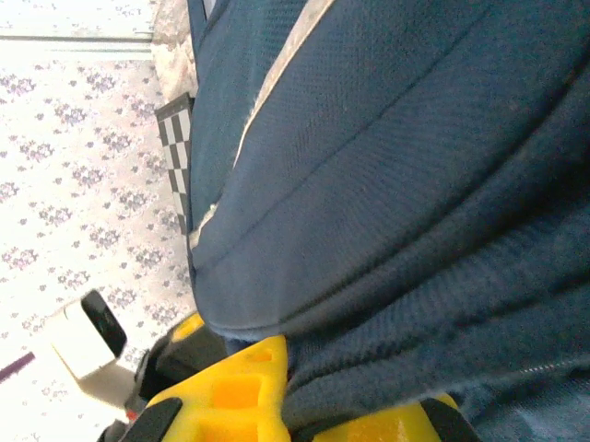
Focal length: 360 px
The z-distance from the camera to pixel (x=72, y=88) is 0.645 m.
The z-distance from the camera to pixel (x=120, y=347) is 0.222 m.
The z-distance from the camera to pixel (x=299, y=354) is 0.080 m.
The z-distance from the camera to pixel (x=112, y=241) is 0.659 m.
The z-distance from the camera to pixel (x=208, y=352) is 0.222 m.
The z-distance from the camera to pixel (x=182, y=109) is 0.497 m.
